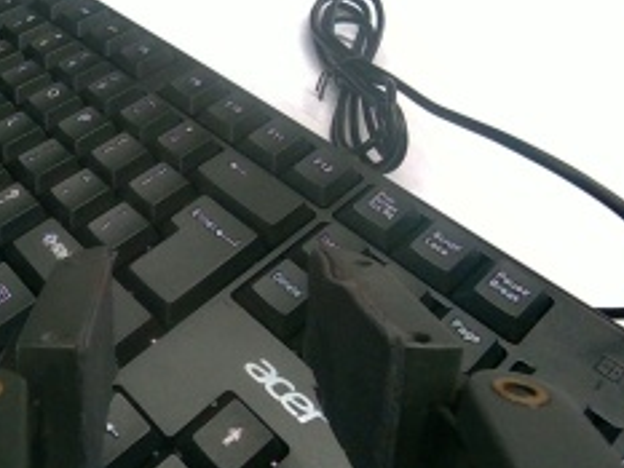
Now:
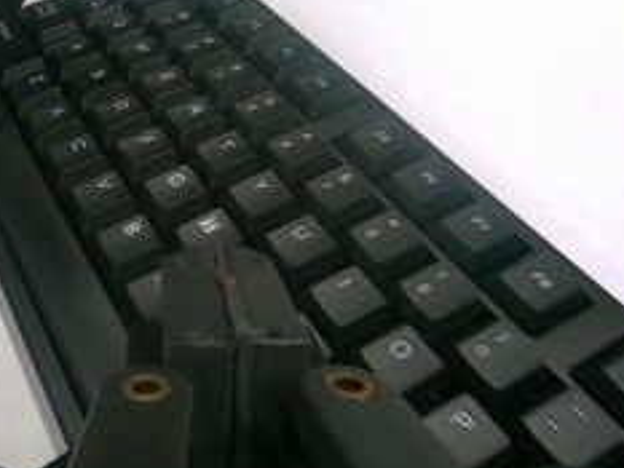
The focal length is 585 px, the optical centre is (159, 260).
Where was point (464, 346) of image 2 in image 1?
[91, 85]
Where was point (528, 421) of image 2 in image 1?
[122, 111]
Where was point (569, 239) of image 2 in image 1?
[197, 52]
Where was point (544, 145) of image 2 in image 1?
[190, 6]
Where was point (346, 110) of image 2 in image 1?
out of view
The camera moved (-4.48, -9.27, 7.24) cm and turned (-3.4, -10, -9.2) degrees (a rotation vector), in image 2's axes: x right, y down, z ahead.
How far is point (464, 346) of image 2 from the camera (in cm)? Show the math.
Match in image 1: (91, 85)
Lens distortion: small
Without the rotation = (91, 85) rotated by (3.4, 10, 9.2) degrees = (225, 46)
Parallax in y = 46 - 346 = -300 px
Pixels from centre = 46 - 260 = -214 px
Depth = (focal length * move down - pixels from centre * move ahead) / parallax = (585 * (-9.27) - (-214) * 7.24) / (-300) = (-5422.95 - (-1549.36)) / (-300) = -3873.59 / (-300) = 12.9 cm
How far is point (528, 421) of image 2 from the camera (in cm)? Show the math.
Match in image 1: (122, 111)
Lens distortion: small
Without the rotation = (122, 111) rotated by (3.4, 10, 9.2) degrees = (252, 76)
Parallax in y = 76 - 421 = -345 px
Pixels from centre = 76 - 260 = -184 px
Depth = (focal length * move down - pixels from centre * move ahead) / parallax = (585 * (-9.27) - (-184) * 7.24) / (-345) = (-5422.95 - (-1332.16)) / (-345) = -4090.79 / (-345) = 11.9 cm
